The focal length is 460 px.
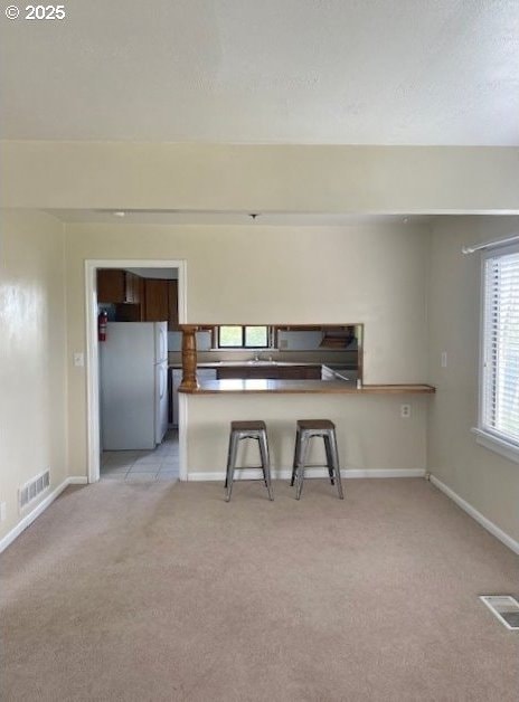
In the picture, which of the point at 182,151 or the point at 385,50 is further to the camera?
the point at 182,151

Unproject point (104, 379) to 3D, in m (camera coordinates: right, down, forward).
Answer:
(-1.74, 0.32, 5.19)

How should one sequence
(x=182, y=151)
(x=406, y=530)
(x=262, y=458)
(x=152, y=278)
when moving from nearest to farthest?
(x=182, y=151) → (x=406, y=530) → (x=262, y=458) → (x=152, y=278)

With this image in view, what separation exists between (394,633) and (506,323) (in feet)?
6.72

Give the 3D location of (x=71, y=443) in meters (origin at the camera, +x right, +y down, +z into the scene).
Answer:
(-1.70, 0.83, 4.18)

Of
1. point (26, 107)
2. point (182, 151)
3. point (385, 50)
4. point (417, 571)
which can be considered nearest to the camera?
point (385, 50)

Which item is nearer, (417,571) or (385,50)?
(385,50)

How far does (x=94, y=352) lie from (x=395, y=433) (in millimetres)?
2874

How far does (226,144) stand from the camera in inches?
88.0

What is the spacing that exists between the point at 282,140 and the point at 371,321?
2.37 meters

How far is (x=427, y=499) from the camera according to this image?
12.4ft

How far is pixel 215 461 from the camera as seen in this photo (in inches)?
168

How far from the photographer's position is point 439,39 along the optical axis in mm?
1452

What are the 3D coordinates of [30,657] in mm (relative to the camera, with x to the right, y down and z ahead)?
(-990, 1329, 1998)

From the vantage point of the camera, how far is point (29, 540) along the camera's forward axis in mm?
3094

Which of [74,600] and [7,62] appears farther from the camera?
[74,600]

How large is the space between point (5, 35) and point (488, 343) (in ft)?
10.4

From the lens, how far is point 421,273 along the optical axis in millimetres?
4254

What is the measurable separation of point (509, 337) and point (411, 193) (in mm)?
1377

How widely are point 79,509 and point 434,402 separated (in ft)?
10.3

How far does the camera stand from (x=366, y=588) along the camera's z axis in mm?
2516

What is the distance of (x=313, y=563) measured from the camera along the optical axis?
2.78 metres

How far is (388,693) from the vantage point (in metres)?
1.80
